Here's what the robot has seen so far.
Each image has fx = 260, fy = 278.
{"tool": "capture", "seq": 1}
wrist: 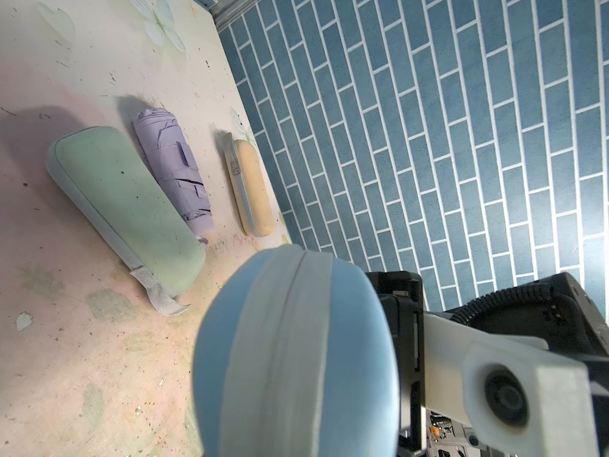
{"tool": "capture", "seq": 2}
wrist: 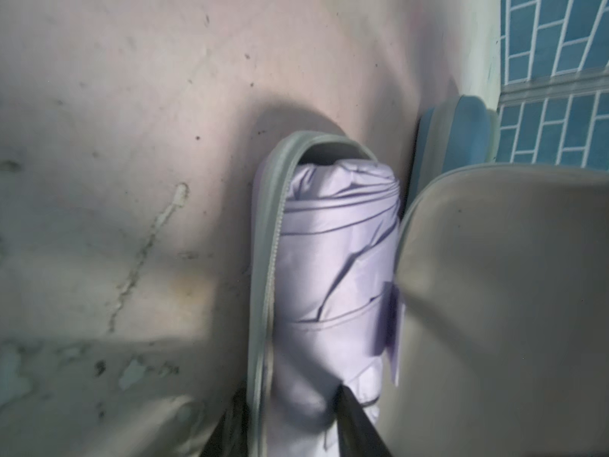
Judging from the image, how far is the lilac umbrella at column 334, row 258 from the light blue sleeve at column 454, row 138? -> That's roughly 15.2 centimetres.
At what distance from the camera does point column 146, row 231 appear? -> Maybe 6.7 centimetres.
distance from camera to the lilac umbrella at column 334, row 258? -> It's 8.4 centimetres away.
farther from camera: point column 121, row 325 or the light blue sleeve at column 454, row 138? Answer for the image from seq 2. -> The farther one is the light blue sleeve at column 454, row 138.
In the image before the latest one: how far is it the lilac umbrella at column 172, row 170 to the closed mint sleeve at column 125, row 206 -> Best guess: 9.5 centimetres.
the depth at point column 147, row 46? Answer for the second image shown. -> Point column 147, row 46 sits about 6.3 centimetres away.
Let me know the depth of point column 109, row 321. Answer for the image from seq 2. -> 6.2 centimetres, roughly.
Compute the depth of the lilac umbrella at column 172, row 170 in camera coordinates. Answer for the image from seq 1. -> I'd say 31.8 centimetres.
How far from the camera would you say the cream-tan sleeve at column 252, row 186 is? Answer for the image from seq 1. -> The depth is 47.6 centimetres.
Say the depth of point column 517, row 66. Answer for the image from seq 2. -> About 62.8 centimetres.
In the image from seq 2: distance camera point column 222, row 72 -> That's 7.9 centimetres.
